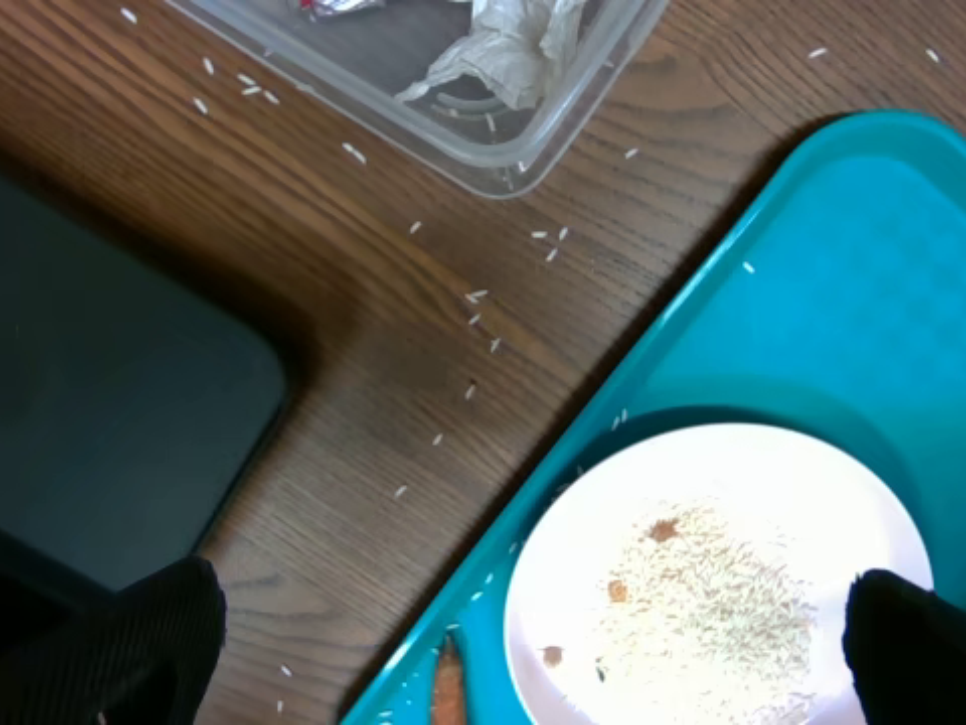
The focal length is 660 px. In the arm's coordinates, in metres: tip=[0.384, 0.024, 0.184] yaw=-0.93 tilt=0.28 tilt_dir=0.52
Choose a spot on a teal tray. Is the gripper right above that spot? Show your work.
Teal tray: pixel (900, 321)
Going straight down, the gripper lands at: (519, 362)
Offset right in the image ~ 0.162 m
Offset up in the image ~ 0.020 m
Image right, in the arm's axes = (cos(yaw), sin(yaw)) = (cos(-0.93), sin(-0.93)) = (0.598, -0.802)
Image up, in the arm's axes = (-sin(yaw), cos(yaw)) = (0.802, 0.598)
Move = offset right * image right + offset up * image up = 0.162 * (0.598, -0.802) + 0.020 * (0.802, 0.598) = (0.113, -0.118) m
Goal = tip + move = (0.384, 0.024) + (0.113, -0.118) = (0.497, -0.094) m
Length of the move = sqrt(0.113**2 + (-0.118)**2) = 0.163 m
Lined up (within 0.02 m)? 0.163 >= 0.02, so no
